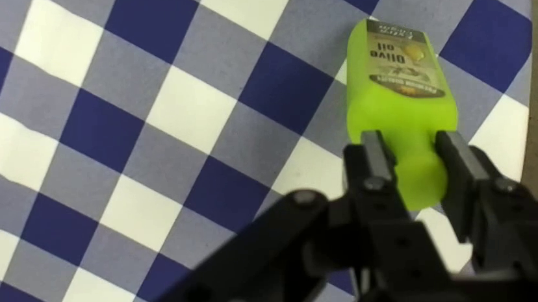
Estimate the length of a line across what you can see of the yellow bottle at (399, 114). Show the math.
Physical span ≈ 4.0 cm
Edges: (347, 114), (457, 114)
Span in the image = 457 - 347 = 110 px
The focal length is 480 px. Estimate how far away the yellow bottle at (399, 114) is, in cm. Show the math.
Distance = focal length * physical span / span in the image = 480 * 4.0 / 110 = 17.5 cm
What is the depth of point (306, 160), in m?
0.29
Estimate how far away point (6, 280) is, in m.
0.33
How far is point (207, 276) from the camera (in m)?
0.09
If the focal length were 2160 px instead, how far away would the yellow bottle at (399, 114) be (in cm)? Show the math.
Distance = focal length * physical span / span in the image = 2160 * 4.0 / 110 = 78.5 cm
